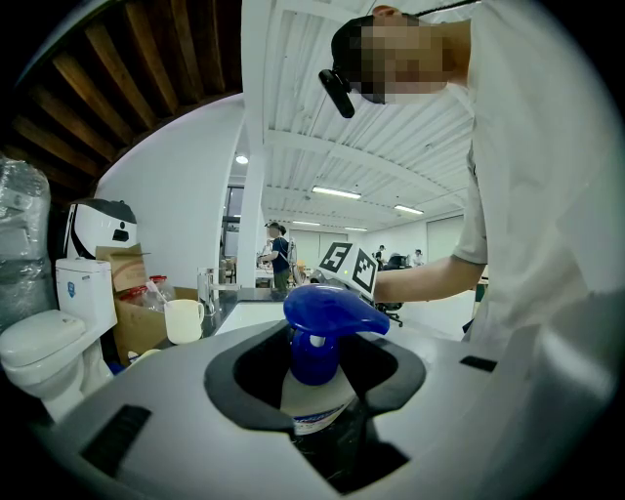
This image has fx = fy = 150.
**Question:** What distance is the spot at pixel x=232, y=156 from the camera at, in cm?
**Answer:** Maybe 120.5 centimetres.

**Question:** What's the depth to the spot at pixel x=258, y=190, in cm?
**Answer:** The spot at pixel x=258, y=190 sits about 202.7 centimetres away.

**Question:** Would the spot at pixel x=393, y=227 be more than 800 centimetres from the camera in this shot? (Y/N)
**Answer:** N

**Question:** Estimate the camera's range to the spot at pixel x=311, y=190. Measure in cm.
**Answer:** 365.1 centimetres, roughly.

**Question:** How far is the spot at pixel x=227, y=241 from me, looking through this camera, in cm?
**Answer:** I'd estimate 553.9 centimetres.

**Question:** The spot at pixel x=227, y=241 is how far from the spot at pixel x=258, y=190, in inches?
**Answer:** 175.7 inches or so.

